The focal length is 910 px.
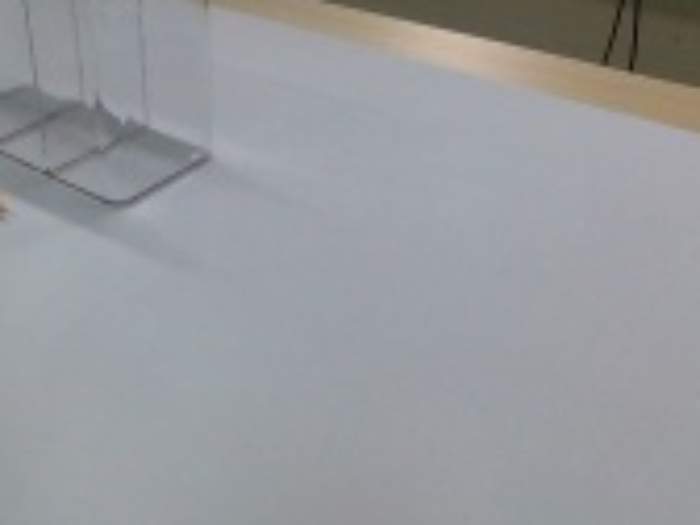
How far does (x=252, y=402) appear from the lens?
265 millimetres

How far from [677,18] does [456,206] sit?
4.250 ft

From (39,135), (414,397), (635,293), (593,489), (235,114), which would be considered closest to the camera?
(593,489)

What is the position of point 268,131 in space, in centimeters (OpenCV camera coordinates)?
(-3.8, -6.0, 40.6)

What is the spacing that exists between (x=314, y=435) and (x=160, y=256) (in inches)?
3.99

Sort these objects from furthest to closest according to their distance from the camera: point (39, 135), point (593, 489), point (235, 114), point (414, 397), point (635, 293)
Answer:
1. point (235, 114)
2. point (39, 135)
3. point (635, 293)
4. point (414, 397)
5. point (593, 489)

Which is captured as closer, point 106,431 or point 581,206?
point 106,431

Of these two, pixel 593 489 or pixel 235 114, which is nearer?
pixel 593 489

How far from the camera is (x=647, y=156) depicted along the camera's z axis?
1.325ft

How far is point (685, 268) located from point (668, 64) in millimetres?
1323

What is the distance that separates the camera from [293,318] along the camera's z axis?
298 millimetres

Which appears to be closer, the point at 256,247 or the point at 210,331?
the point at 210,331

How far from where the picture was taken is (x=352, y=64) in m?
0.472

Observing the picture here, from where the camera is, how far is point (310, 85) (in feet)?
1.479

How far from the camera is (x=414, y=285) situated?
318mm

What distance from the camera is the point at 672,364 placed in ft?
0.962

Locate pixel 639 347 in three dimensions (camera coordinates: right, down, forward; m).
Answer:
(0.087, 0.025, 0.298)

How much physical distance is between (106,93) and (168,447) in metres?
0.145

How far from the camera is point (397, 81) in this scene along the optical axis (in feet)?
1.502

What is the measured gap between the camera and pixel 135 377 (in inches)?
10.62

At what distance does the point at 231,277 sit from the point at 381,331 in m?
0.056

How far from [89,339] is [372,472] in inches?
3.92

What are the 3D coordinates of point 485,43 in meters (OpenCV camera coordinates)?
(0.081, -0.134, 0.561)
